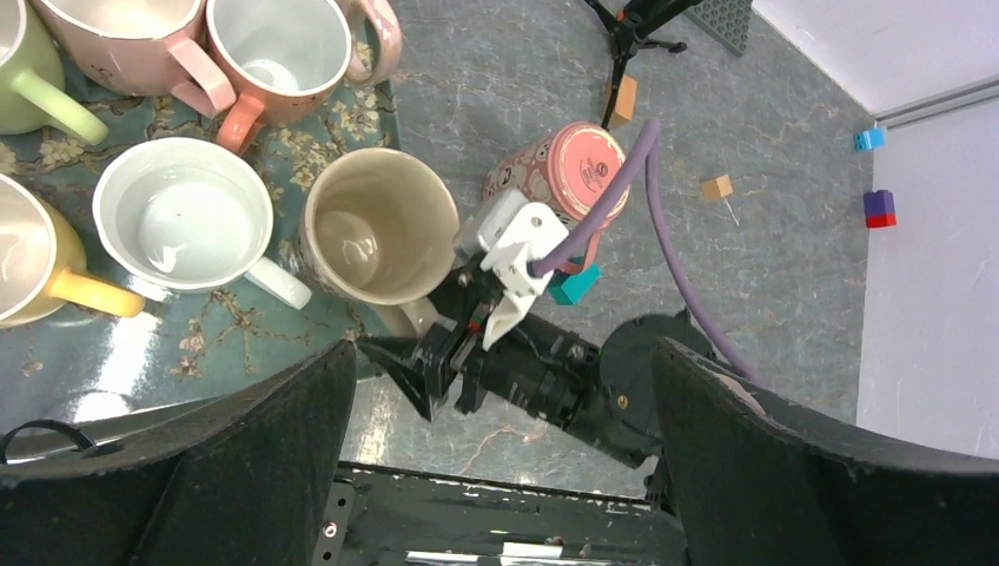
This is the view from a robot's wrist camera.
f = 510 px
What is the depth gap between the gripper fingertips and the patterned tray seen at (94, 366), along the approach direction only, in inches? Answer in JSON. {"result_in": 4}
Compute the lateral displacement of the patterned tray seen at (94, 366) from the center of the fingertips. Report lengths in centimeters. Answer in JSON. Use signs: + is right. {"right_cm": -27}
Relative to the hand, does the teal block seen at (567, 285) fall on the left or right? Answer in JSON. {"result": "right"}
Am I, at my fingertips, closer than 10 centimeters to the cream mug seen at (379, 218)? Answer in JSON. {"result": false}
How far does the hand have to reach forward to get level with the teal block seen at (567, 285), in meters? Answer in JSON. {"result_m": 0.24}
